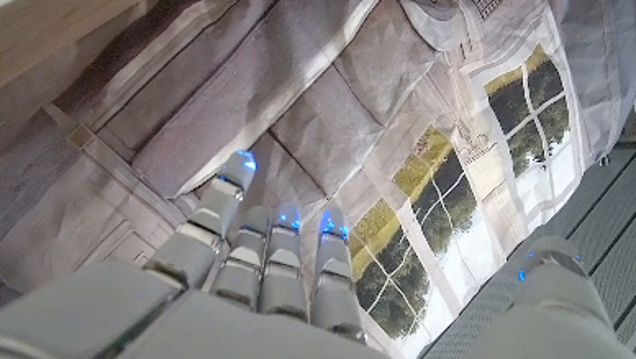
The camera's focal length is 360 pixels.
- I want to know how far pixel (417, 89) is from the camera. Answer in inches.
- approx. 29.5 inches
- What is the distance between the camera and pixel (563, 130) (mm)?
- approx. 888 millimeters
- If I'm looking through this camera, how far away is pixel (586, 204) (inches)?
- approx. 70.5 inches
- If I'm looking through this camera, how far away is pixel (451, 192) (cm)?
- approx. 75.2 centimeters
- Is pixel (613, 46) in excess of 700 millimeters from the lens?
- yes
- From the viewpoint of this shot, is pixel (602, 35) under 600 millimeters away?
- no
